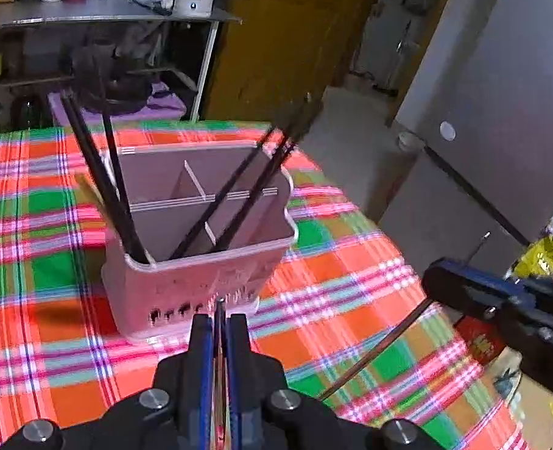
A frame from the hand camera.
### what is distance of the point at column 236, row 123 to the camera
a: 69.0 cm
b: 130.3 cm
a: 69.0 cm

### Would the point at column 119, row 25 be more than 63 cm from the camera in this shot?
a: Yes
b: No
a: Yes

### What's the z-distance of the point at column 100, row 17 from the camera?
a: 240.1 cm
b: 97.8 cm
c: 153.2 cm
d: 376.1 cm
b: 97.8 cm

### Ranking the point at column 195, row 343 and the point at column 470, row 327 by distance from the camera, which comes out farther?
a: the point at column 470, row 327
b: the point at column 195, row 343
a: the point at column 470, row 327

### From where this photo was taken, how far away is the point at column 146, row 116?
a: 135.8 cm
b: 369.6 cm
c: 82.3 cm
d: 224.1 cm
a: 135.8 cm

### What's the depth to the point at column 38, row 168?
a: 42.8 cm
b: 21.3 cm
c: 86.1 cm
d: 10.6 cm
a: 42.8 cm

### Find the real distance, not the image one, between the point at column 100, row 17 and the point at column 119, row 25.
a: 28.6 cm
b: 41.4 cm
b: 41.4 cm

